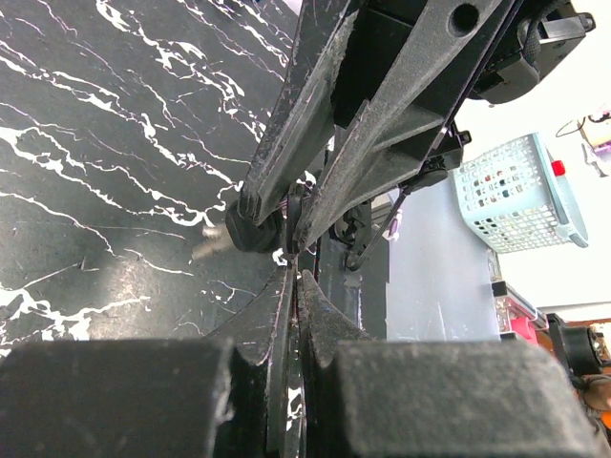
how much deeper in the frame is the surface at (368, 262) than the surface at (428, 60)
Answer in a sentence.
The range offset of the surface at (368, 262) beyond the surface at (428, 60) is 354 mm.
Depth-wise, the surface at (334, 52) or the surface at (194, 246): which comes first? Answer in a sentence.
Of the surface at (334, 52) and the surface at (194, 246), the shallower in depth is the surface at (334, 52).
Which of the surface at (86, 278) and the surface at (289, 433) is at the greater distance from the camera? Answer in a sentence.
Of the surface at (86, 278) and the surface at (289, 433), the camera is farther from the surface at (289, 433).
